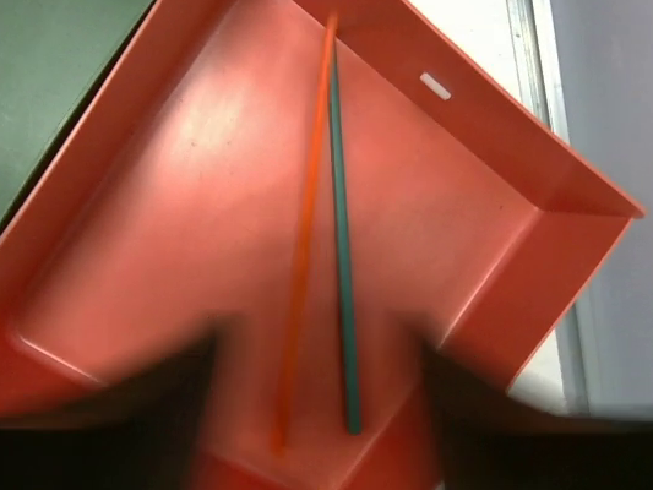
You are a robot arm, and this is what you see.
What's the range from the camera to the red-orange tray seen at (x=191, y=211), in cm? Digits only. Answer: 21.5
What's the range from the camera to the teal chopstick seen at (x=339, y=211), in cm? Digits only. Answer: 22.4
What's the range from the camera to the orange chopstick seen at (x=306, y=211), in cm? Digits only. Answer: 22.1
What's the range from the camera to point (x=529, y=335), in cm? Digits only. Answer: 19.6
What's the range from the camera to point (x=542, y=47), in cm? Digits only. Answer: 24.1
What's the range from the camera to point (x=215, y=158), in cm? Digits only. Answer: 21.4
